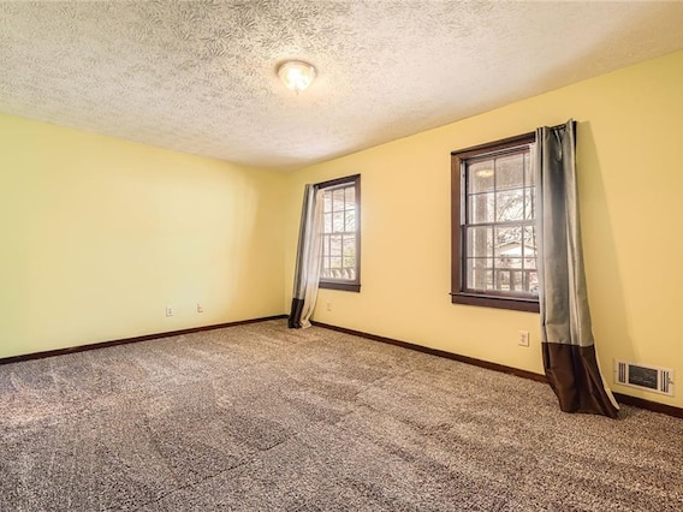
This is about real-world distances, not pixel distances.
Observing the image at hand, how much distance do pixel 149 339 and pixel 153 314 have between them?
30 cm

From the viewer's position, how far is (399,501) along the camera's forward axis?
57.2 inches

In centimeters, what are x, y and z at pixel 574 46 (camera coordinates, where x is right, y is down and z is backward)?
(146, -132, -219)

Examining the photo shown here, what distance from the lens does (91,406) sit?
87.5 inches

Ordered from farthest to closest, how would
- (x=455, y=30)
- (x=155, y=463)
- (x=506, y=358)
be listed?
(x=506, y=358) → (x=455, y=30) → (x=155, y=463)

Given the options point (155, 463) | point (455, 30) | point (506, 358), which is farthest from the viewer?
point (506, 358)

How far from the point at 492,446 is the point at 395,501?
0.75 metres

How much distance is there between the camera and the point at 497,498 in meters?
1.50

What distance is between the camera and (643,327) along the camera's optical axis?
2.42 metres

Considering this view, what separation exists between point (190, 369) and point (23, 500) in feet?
5.38

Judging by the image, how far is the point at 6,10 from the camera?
172 cm

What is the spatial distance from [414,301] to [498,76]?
7.27 feet

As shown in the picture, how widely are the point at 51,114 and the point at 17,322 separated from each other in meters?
2.01

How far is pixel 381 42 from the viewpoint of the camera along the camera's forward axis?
81.4 inches

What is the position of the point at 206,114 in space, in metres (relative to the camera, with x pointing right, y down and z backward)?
(-1.28, -1.33, -3.10)

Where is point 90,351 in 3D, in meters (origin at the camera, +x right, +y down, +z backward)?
(-2.68, 1.02, -3.46)

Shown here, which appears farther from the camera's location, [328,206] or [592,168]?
[328,206]

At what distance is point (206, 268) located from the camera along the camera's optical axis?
4516mm

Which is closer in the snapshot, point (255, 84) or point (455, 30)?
point (455, 30)

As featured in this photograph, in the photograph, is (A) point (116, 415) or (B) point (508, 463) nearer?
(B) point (508, 463)

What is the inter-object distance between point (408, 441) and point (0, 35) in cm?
338

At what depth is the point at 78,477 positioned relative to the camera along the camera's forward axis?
1.52 m

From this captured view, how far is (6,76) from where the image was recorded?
2356 mm
